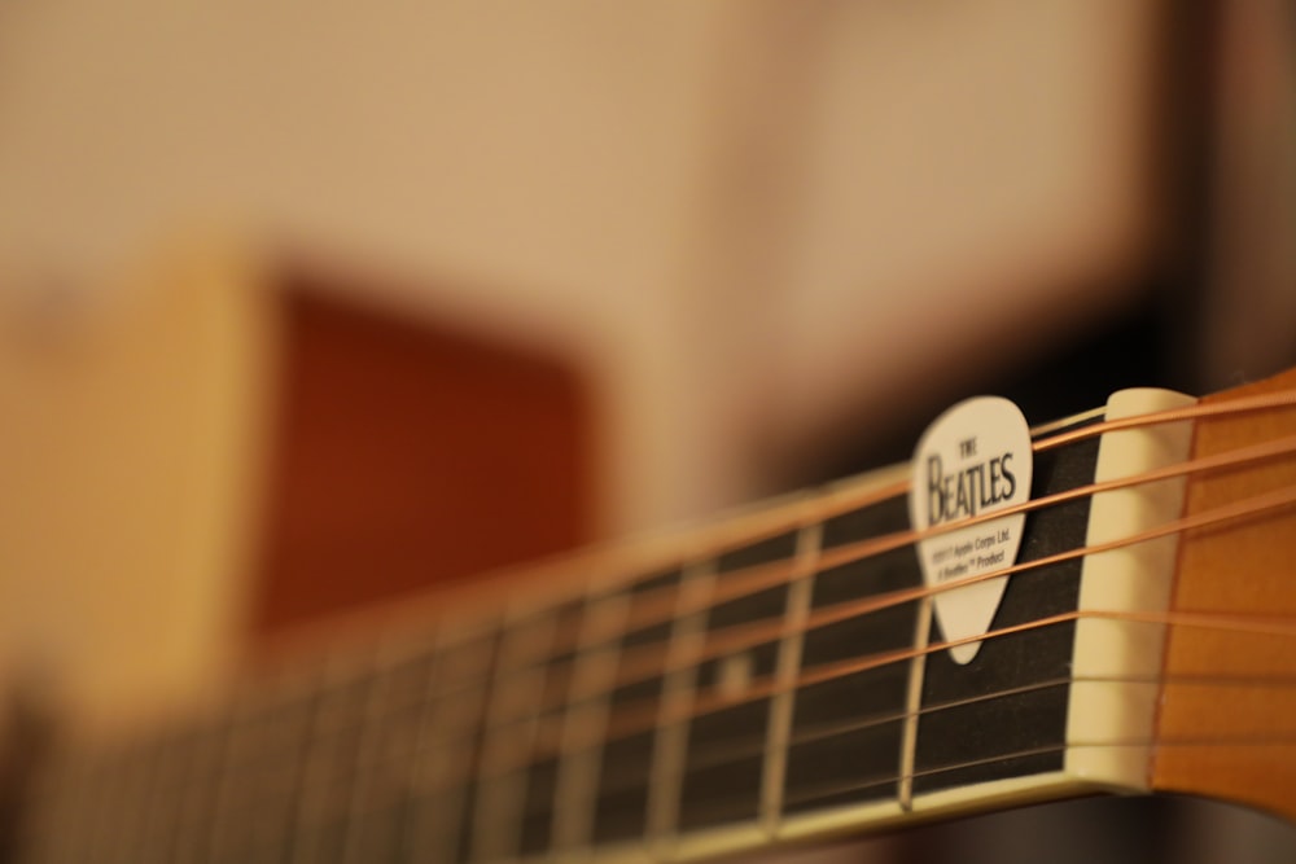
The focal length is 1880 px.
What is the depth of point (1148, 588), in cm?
18.9
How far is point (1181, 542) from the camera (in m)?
0.190
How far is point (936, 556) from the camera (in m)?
0.210
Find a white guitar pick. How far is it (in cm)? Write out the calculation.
Position in the image: (963, 492)
Edges: (958, 661), (981, 397)
Size in pixels = sqrt((981 - 958)^2 + (661 - 397)^2) = 265 px
Physical size: about 2.9 cm
Depth = focal length * physical size / size in pixels = 1880 * 2.9 / 265 = 20.6 cm
